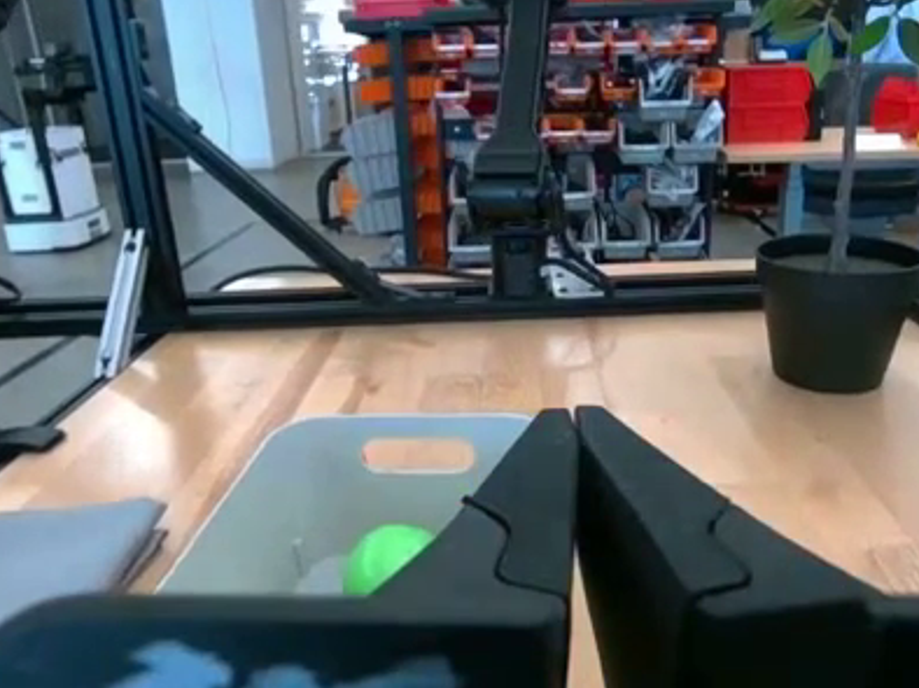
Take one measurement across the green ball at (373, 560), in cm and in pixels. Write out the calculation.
Real size ≈ 3.9 cm
Endpoints: (343, 586), (412, 527)
Size in the image = √((412 − 343)² + (586 − 527)²) = 91 px
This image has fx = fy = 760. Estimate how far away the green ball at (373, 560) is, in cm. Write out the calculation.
Distance = focal length × real size / size in the image = 760 × 3.9 / 91 = 32.6 cm
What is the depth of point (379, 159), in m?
2.92
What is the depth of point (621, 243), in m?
2.41
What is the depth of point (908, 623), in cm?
3.4
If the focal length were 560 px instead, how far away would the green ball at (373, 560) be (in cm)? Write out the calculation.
Distance = focal length × real size / size in the image = 560 × 3.9 / 91 = 24.0 cm
